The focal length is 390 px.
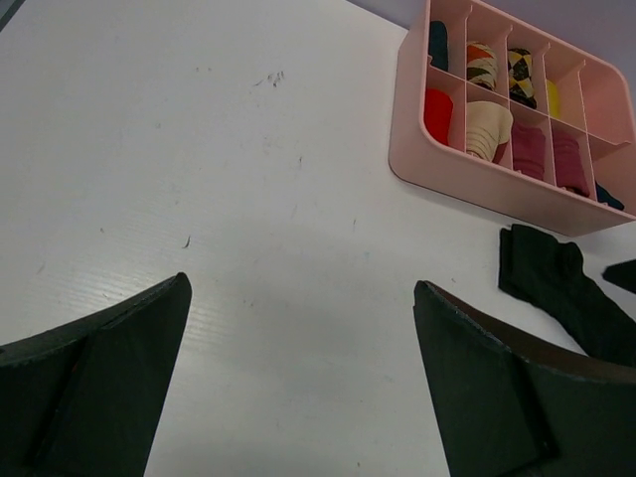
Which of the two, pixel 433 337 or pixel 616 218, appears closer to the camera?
pixel 433 337

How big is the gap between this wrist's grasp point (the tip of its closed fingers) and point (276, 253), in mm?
220

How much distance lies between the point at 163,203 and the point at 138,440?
0.271 meters

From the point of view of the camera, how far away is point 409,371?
371 mm

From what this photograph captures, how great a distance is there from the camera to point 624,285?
1.099 feet

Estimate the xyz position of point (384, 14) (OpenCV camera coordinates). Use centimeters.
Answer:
(9.2, -30.8, 52.3)

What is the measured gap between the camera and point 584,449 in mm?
58

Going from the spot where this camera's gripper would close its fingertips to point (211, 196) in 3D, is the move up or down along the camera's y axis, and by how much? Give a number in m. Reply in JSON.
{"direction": "up", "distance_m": 0.060}

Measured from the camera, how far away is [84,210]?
0.326 metres

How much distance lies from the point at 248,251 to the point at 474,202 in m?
0.272

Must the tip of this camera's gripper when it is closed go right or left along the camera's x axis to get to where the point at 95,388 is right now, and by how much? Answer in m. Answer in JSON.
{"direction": "left", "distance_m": 0.044}

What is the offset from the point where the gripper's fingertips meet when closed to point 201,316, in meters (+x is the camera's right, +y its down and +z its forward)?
(-0.091, 0.046, 0.178)

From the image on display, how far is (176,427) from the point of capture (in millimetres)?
296

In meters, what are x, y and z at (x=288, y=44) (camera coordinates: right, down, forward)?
(-0.033, -0.231, 0.455)

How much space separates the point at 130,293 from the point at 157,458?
0.127m

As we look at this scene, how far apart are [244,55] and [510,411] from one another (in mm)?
444

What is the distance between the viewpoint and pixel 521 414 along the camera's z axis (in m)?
0.072

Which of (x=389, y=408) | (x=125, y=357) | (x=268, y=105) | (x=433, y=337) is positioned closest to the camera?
(x=125, y=357)

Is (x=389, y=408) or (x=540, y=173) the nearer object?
(x=389, y=408)

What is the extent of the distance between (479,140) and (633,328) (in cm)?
30.8

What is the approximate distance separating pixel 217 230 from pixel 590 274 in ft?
1.517

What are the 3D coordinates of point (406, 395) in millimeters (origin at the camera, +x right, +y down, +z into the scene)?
(85, 144, 362)

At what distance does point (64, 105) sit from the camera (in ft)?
1.145

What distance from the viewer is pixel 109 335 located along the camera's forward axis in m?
0.093

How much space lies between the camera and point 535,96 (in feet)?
1.584

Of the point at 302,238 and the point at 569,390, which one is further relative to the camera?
the point at 302,238

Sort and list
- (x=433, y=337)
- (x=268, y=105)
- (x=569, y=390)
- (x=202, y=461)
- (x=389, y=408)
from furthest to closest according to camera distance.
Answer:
(x=268, y=105) → (x=389, y=408) → (x=202, y=461) → (x=433, y=337) → (x=569, y=390)
